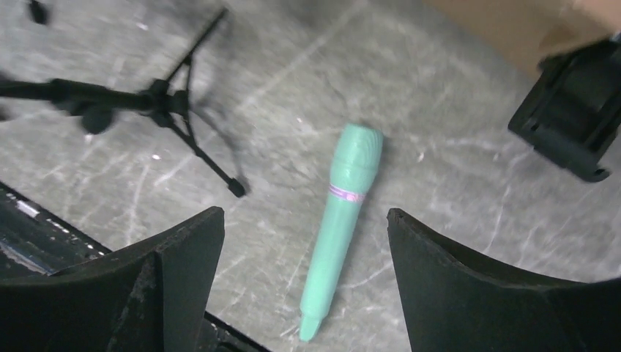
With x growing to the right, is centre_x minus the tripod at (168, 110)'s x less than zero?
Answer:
no
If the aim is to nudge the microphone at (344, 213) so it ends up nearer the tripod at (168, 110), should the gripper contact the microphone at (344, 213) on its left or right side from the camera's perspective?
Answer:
right
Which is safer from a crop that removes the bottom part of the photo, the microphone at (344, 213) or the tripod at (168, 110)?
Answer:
the tripod
